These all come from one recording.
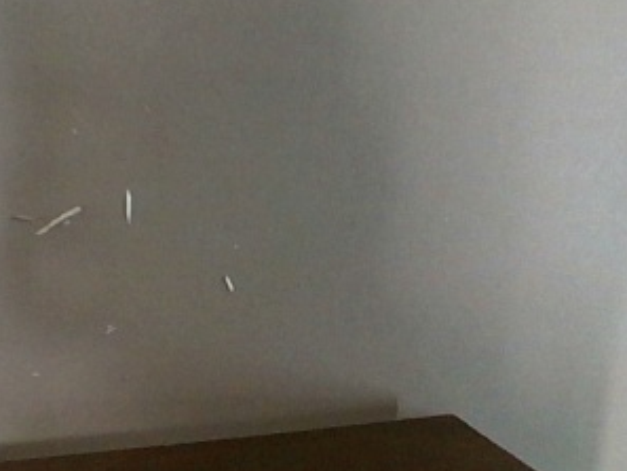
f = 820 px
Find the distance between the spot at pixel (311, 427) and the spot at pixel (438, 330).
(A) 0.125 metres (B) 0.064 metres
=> (B)
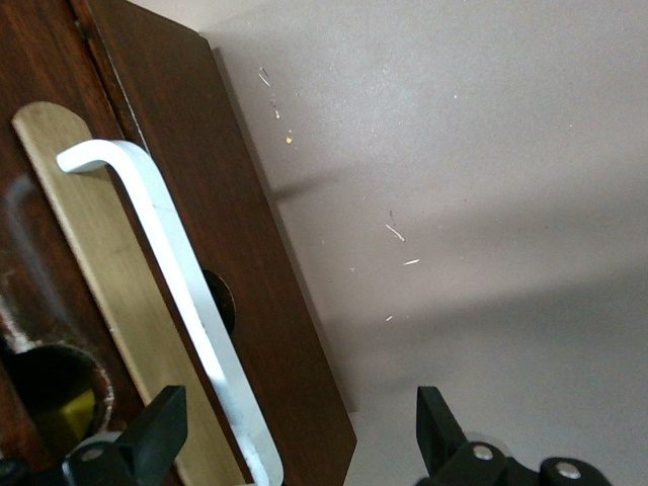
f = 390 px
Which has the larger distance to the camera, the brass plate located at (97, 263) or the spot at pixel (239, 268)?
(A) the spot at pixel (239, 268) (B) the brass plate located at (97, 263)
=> (A)
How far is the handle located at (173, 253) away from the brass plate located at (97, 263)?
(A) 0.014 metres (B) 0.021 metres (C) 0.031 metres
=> (C)
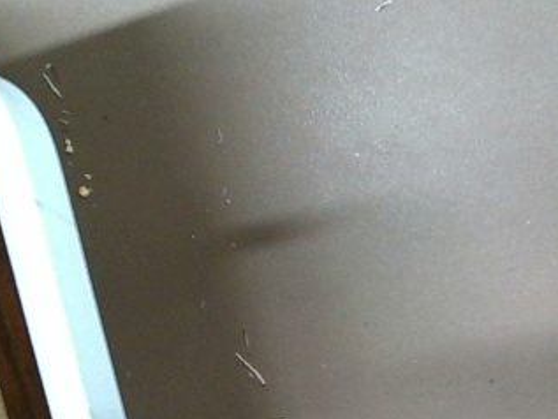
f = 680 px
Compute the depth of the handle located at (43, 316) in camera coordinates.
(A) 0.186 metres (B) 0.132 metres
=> (B)
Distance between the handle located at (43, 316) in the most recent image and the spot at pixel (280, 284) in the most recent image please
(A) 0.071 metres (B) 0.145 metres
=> (B)
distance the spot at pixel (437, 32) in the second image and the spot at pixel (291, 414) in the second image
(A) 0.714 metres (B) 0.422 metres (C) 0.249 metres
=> (C)
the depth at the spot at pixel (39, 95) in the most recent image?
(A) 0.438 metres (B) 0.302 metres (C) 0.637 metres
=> (B)
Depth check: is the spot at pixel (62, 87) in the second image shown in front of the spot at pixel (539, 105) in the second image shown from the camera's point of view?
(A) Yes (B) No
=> (A)
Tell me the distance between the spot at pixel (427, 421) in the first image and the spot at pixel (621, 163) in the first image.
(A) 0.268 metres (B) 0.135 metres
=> (B)
